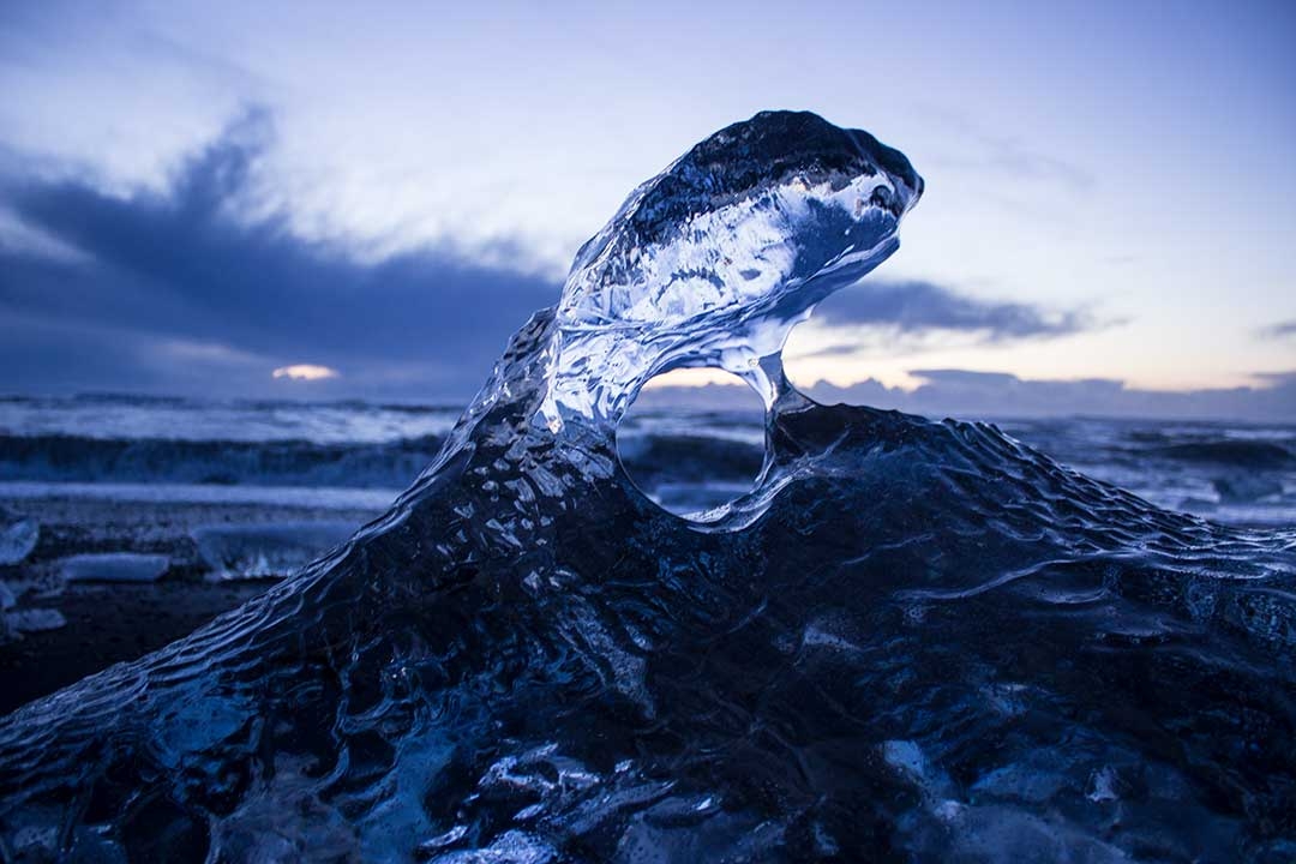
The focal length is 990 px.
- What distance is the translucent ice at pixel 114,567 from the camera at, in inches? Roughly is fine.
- About 150 in
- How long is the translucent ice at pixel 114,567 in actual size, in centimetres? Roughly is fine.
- About 42 cm
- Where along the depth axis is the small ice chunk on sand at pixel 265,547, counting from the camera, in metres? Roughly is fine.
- About 4.08 m
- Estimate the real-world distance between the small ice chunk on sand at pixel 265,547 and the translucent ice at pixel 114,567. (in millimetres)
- About 552 mm
